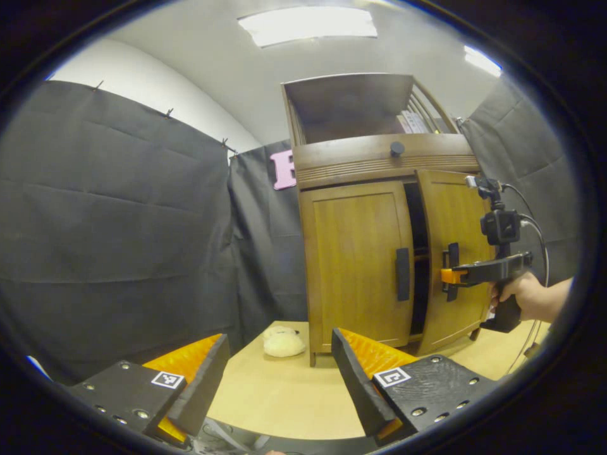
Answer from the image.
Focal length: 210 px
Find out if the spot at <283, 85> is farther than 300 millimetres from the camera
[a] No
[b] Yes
b
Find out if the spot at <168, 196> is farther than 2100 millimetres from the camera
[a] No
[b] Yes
a
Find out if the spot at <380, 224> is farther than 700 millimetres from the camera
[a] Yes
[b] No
b
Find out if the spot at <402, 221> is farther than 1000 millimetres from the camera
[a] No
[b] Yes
a
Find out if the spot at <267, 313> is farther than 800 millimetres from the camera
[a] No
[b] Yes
b
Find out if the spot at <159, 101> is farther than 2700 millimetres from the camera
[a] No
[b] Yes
a
